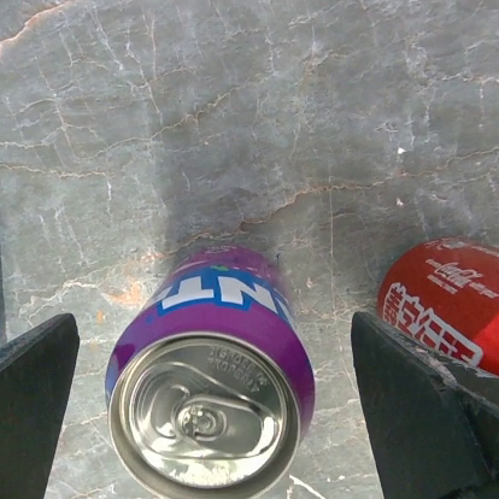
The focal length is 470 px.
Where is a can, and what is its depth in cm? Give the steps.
Location: (210, 376)
Edges: (109, 414), (304, 348)
Apparent span = √((304 - 109)² + (414 - 348)²) = 206 px
Actual span ≈ 6.0 cm
Distance = focal length · actual span / apparent span = 470 · 6.0 / 206 = 13.7 cm
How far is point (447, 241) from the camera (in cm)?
21.0
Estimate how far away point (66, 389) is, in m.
0.139
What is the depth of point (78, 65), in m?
0.222
